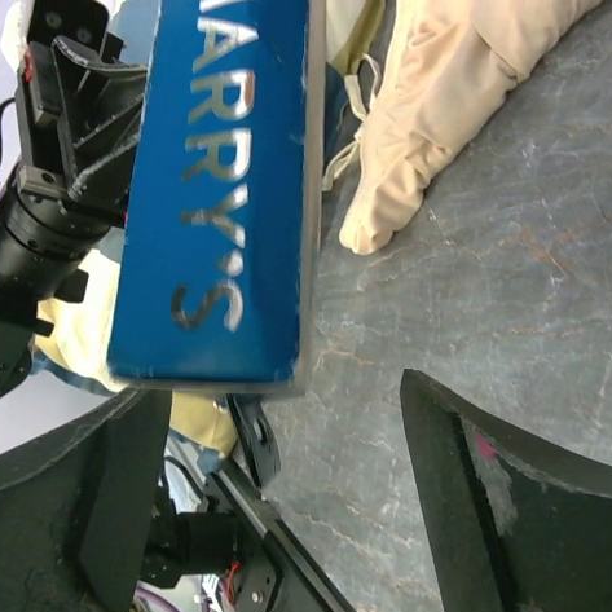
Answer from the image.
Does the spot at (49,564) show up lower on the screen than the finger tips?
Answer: yes
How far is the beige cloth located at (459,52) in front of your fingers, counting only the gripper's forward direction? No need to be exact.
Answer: approximately 0.31 m
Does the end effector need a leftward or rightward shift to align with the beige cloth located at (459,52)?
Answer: right
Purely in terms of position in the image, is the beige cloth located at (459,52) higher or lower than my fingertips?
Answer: higher
